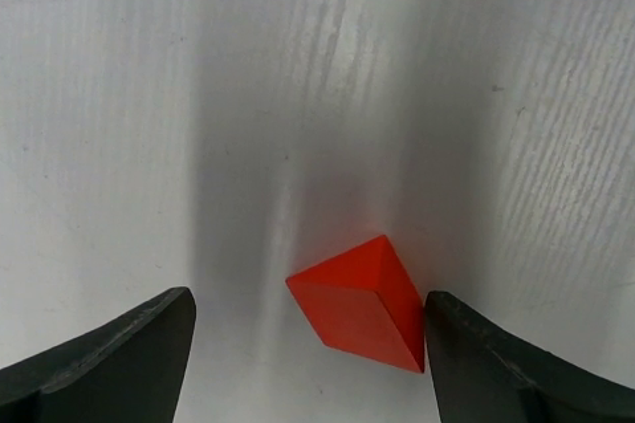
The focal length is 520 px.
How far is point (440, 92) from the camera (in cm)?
12.9
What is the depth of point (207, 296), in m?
0.163
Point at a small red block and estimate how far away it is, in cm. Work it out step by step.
Location: (357, 297)
Edge pixels: (336, 257), (390, 363)
Apparent size = √((390 − 336)² + (363 − 257)²) = 119 px
Physical size ≈ 3.4 cm
Distance = focal length × physical size ÷ apparent size = 520 × 3.4 ÷ 119 = 14.9 cm
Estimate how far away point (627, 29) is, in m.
0.117
